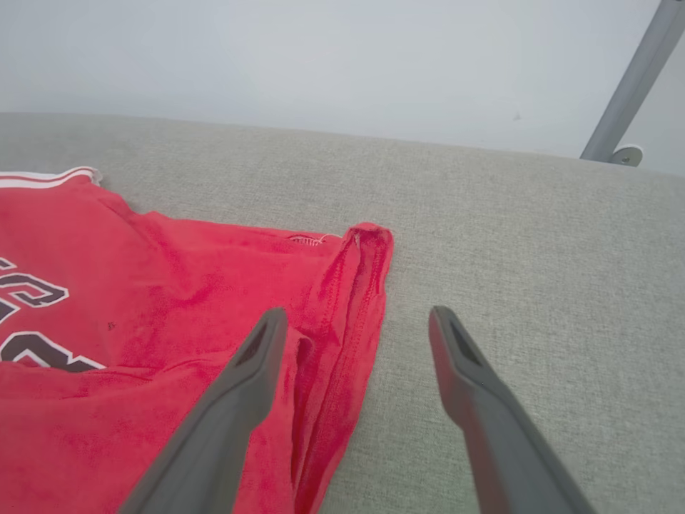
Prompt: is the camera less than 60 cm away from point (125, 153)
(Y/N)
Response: Y

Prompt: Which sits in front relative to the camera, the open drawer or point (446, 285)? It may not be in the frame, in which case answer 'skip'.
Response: skip

